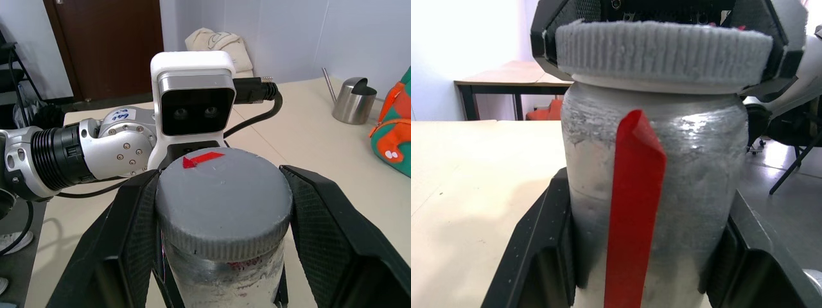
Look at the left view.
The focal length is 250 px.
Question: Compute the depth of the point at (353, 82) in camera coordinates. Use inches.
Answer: 21.5 in

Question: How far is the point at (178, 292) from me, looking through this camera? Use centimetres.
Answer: 10.8 cm

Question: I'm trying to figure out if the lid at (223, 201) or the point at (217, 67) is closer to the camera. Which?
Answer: The lid at (223, 201)

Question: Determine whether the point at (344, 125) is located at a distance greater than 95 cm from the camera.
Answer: Nope

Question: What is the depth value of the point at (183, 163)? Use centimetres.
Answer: 10.3 cm

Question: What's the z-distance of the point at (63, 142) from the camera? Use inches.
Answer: 8.1 in

